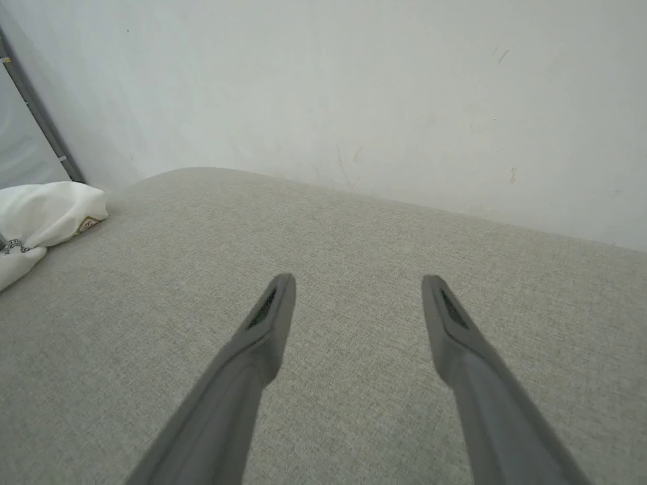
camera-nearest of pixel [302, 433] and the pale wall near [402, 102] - Pixel [302, 433].
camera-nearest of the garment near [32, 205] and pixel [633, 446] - Pixel [633, 446].
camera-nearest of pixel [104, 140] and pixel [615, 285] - Pixel [615, 285].
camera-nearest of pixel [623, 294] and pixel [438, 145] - Pixel [623, 294].
